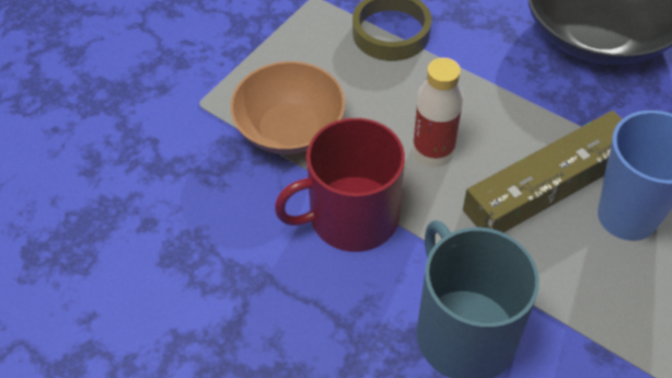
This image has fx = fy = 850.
Q: Depth to the surface at x=502, y=331, please. Give it in centimetres.
A: 67.4
Q: Measure how far the bottle near x=438, y=114 and the mug near x=350, y=169 are from each other. Give it in centimetres.
A: 10.8
Q: How far away from the viewer does the box near x=542, y=176 sit in centimetres?
A: 82.9
